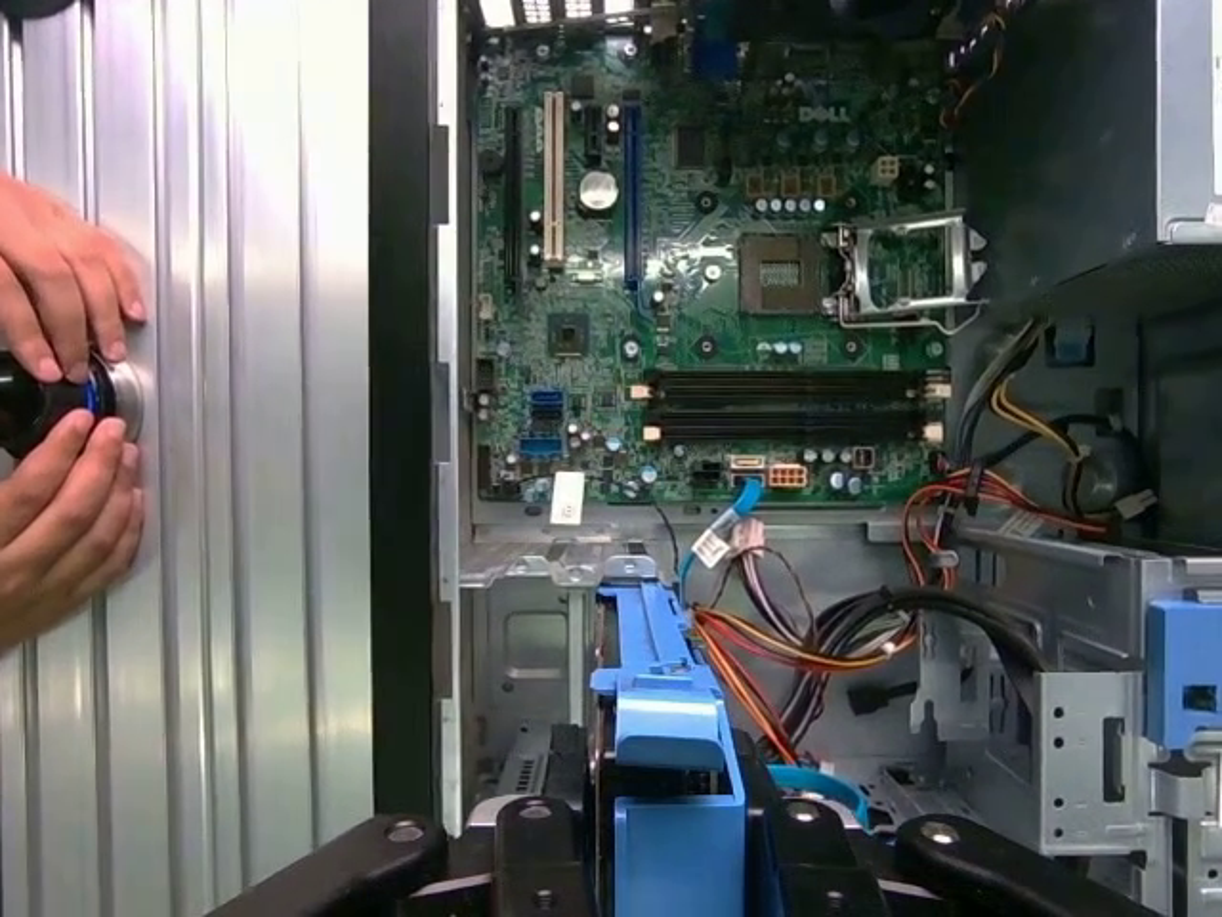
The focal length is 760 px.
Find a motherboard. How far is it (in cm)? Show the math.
Position in the image: (669, 354)
Opposite edges: (708, 498), (711, 63)
Size in the image = √((711 − 708)² + (498 − 63)²) = 435 px
True size ≈ 22.5 cm
Distance = focal length × true size / size in the image = 760 × 22.5 / 435 = 39.3 cm
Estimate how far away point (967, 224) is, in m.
0.379
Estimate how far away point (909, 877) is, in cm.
10.5
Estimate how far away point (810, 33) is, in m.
0.330
